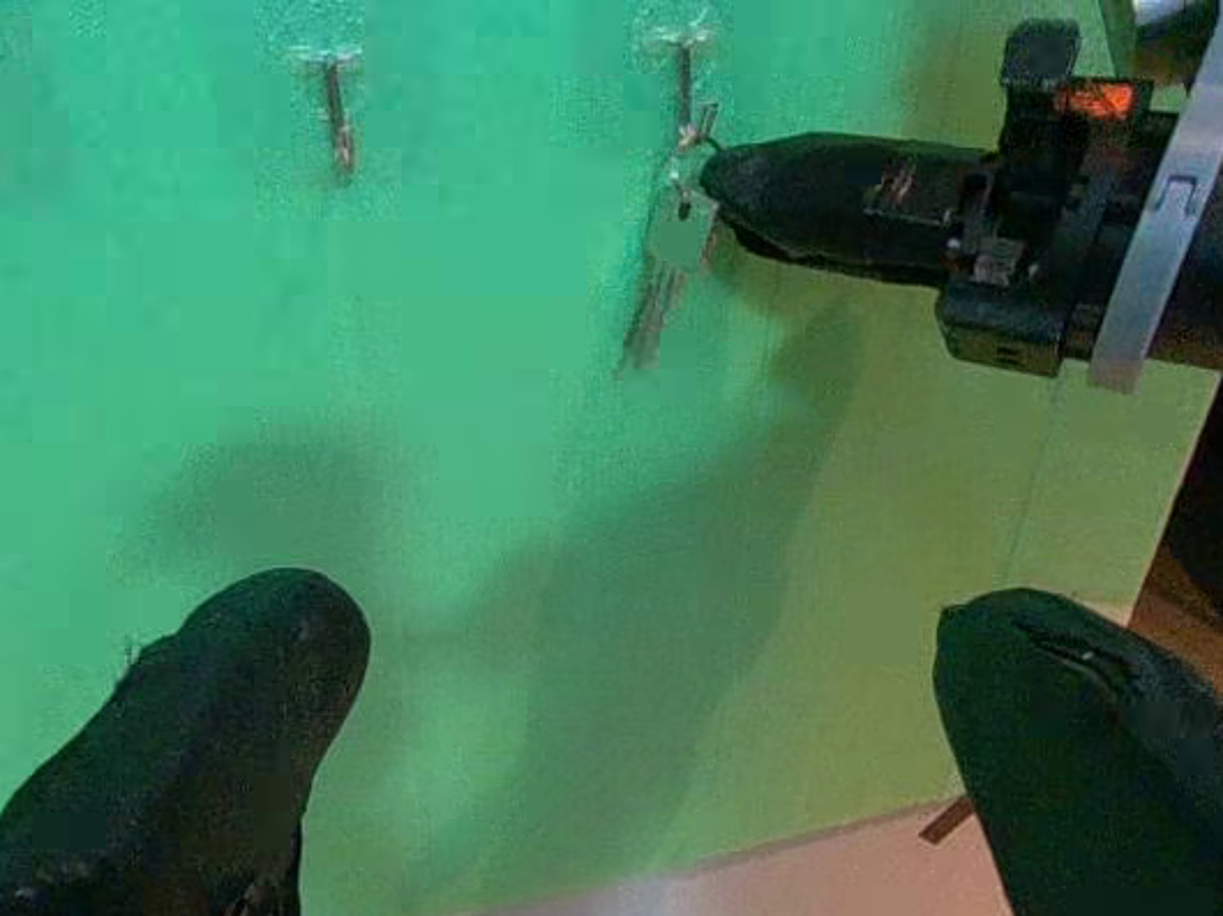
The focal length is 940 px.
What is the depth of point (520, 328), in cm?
27.2
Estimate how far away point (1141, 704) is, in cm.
7.3
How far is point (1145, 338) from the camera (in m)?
0.189
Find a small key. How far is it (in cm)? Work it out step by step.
Pixel: (684, 218)
Edges: (652, 363), (690, 185)
Span in pixels = √((690 − 652)² + (363 − 185)²) = 182 px
True span ≈ 5.2 cm
Depth = focal length × true span / span in pixels = 940 × 5.2 / 182 = 26.9 cm
